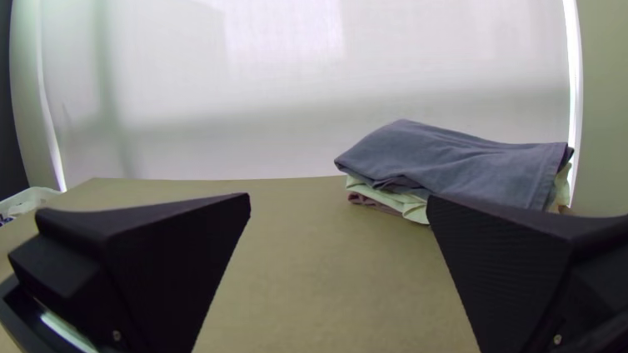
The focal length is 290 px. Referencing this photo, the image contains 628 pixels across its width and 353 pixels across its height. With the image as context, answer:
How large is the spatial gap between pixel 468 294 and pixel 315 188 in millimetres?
460

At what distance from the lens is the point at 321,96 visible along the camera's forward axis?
618 millimetres

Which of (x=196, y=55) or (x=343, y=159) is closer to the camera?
(x=343, y=159)

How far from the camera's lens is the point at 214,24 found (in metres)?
0.596

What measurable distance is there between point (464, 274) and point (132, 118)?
918 millimetres

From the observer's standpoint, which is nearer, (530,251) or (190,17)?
(530,251)

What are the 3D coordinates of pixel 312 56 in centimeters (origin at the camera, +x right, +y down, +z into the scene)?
(-0.6, -26.2, 58.8)

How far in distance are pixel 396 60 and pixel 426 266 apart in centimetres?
44.9

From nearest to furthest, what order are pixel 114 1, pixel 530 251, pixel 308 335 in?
pixel 530 251, pixel 308 335, pixel 114 1

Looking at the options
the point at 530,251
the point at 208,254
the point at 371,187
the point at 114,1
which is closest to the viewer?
the point at 530,251

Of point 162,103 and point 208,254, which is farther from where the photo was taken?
point 162,103

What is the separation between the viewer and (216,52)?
2.039 ft

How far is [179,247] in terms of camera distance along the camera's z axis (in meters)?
0.069

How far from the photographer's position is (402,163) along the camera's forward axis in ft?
1.261

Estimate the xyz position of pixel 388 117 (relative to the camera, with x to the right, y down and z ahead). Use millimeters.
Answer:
(165, -128, 608)

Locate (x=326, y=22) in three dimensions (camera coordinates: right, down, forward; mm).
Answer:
(23, -331, 553)

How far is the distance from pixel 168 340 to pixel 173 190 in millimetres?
617

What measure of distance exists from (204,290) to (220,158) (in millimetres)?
683

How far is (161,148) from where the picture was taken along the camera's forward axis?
0.755m

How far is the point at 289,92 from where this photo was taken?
0.628m

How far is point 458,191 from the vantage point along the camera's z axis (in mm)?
286

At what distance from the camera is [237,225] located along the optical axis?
0.100 m

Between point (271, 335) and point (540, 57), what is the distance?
75.5 centimetres
